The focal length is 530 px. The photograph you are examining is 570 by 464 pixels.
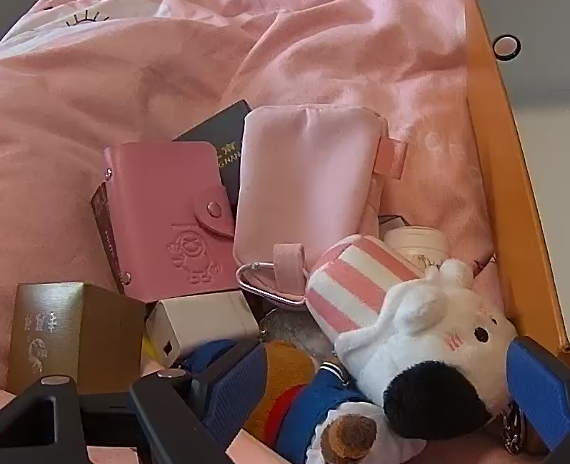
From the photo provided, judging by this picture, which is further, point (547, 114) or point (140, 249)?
point (547, 114)

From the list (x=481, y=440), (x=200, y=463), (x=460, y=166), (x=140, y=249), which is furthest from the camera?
(x=460, y=166)

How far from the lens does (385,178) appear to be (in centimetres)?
29.9

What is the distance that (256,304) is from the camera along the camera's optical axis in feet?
0.985

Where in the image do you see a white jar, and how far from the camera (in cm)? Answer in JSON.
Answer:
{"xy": [416, 240], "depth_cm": 30.2}

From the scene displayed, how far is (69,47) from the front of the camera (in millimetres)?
386

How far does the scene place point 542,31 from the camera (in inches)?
13.60

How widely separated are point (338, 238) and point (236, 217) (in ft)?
0.235

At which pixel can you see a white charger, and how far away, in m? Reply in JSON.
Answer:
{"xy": [201, 324], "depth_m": 0.277}

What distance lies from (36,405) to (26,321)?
0.163 meters

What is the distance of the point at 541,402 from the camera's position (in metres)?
0.105

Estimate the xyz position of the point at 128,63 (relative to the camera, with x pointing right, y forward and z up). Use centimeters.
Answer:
(-12.7, 39.4, 13.0)

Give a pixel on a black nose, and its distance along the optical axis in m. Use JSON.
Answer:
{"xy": [435, 401], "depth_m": 0.197}

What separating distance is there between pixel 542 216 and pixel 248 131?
19.2 centimetres

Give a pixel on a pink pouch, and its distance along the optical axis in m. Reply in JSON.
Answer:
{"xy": [309, 180], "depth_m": 0.302}

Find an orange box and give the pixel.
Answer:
(487, 172)

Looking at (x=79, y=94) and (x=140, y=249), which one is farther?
(x=79, y=94)

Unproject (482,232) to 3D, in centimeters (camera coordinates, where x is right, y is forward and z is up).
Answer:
(12.1, 31.3, 0.0)

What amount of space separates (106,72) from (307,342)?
0.255m

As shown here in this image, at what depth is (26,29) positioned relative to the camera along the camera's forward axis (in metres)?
0.500

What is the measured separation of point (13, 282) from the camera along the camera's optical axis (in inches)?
9.78

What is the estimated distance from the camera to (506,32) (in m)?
0.351

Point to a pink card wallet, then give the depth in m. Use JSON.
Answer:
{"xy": [172, 223], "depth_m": 0.303}
